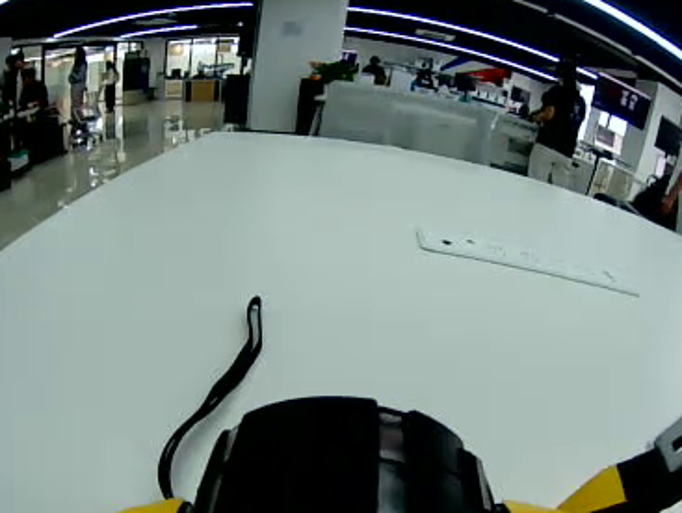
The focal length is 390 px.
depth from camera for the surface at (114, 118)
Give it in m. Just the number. 4.678
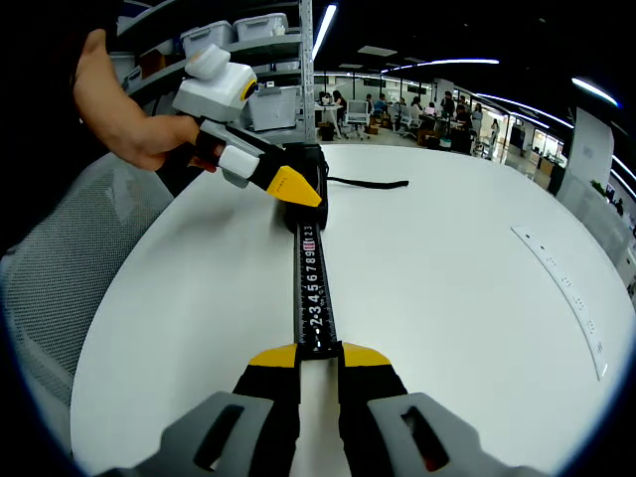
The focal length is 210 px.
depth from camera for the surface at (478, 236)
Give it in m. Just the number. 0.215
